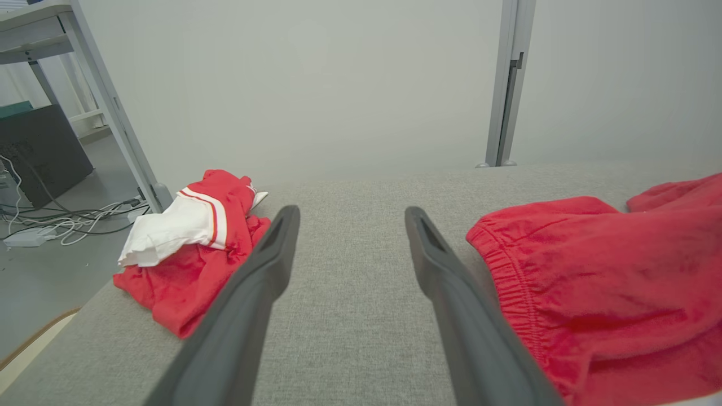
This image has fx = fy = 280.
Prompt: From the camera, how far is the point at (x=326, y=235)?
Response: 31.1 cm

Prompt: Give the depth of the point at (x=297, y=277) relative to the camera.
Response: 25.9 cm

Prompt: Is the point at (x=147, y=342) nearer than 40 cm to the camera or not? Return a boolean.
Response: True

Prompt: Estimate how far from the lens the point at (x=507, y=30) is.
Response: 57.5 cm

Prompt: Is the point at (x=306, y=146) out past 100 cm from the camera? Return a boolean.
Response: False

